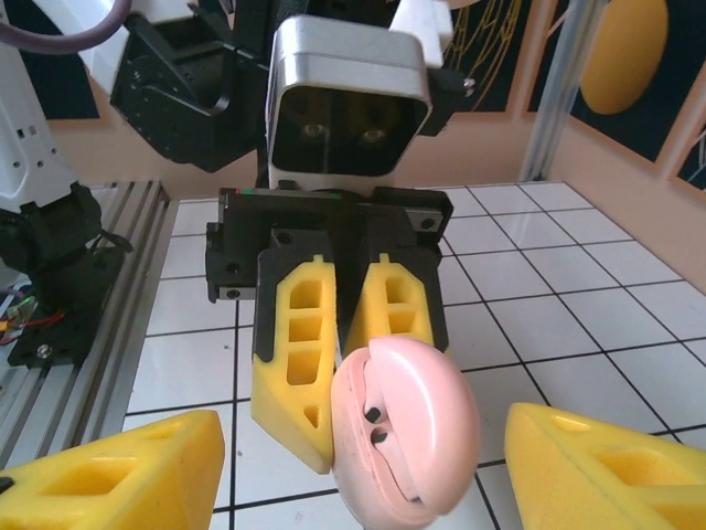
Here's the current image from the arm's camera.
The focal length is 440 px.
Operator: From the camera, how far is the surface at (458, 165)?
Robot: Close to 0.852 metres.
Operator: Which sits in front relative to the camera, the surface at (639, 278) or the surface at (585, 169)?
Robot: The surface at (639, 278) is nearer.
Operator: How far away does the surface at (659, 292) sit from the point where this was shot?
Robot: That's 0.571 metres.
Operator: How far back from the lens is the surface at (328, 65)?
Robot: 0.108 metres or so.
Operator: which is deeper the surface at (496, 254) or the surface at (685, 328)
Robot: The farther one is the surface at (496, 254).
